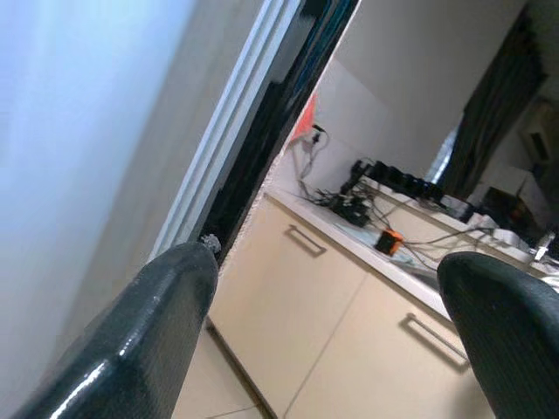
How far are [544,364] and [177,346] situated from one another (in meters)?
0.069

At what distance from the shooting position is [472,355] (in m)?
0.085

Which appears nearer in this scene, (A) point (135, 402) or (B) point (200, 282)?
(A) point (135, 402)

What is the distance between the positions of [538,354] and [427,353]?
3.046 feet

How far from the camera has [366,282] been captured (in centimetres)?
98.6

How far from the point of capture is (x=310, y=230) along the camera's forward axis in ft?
3.665

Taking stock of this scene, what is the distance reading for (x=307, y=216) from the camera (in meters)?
1.124

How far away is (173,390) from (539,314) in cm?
7.2

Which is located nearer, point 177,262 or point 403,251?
point 177,262

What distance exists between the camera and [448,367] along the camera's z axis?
2.807 feet

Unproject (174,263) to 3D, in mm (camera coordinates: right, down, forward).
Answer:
(-25, 11, 79)

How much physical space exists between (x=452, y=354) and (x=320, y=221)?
495mm

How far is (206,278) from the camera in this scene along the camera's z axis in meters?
0.088

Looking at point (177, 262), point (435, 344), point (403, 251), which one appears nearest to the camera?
point (177, 262)

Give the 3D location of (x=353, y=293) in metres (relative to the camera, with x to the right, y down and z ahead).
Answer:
(0.187, 0.222, 1.001)

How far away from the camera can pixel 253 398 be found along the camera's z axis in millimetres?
1115

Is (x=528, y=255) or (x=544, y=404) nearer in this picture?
(x=544, y=404)

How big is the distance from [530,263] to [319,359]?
2.134ft

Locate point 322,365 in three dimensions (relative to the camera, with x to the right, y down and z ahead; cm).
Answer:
(10.1, 42.5, 100.5)

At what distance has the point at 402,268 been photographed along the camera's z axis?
1.000 m

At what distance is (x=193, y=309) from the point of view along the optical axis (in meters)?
0.081

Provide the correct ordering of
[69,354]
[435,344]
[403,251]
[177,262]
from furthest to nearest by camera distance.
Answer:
[403,251] > [435,344] > [177,262] > [69,354]
